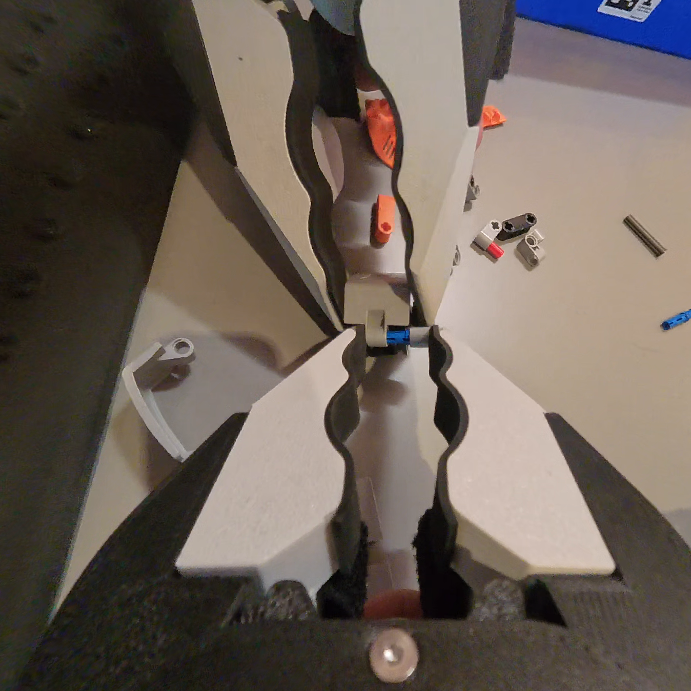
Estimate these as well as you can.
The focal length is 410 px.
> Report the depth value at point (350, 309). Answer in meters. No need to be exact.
0.15
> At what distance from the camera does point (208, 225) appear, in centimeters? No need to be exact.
19
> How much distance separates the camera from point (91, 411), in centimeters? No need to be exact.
15
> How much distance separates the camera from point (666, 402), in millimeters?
199
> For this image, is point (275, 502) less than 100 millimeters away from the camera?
yes
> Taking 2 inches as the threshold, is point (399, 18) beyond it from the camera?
yes
